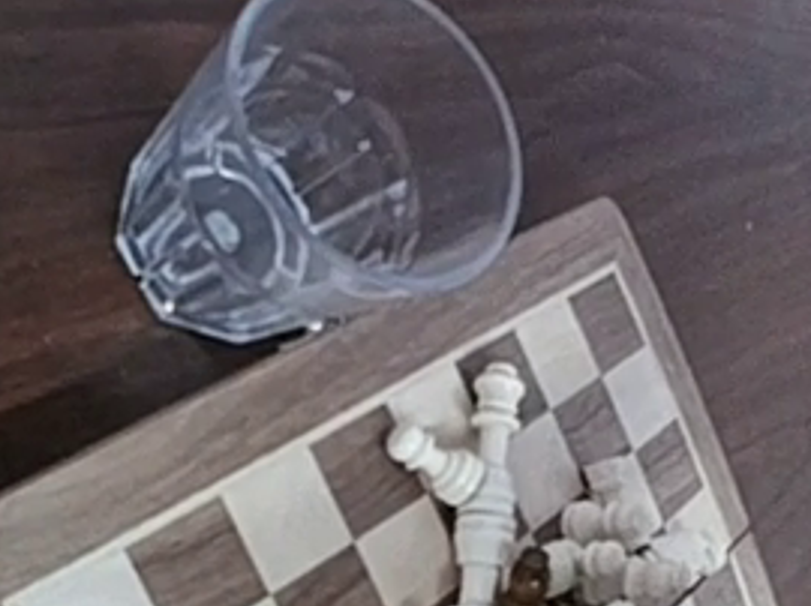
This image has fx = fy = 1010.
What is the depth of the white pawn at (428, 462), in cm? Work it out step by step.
True span: about 2.9 cm
Edge pixels: (386, 441), (474, 486)
Span in the image = sqrt((474 - 386)^2 + (486 - 441)^2) = 99 px
Depth = focal length * true span / span in the image = 1010 * 2.9 / 99 = 29.6 cm
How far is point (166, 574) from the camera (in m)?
0.25
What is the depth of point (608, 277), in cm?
35.4
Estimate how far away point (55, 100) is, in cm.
28.4
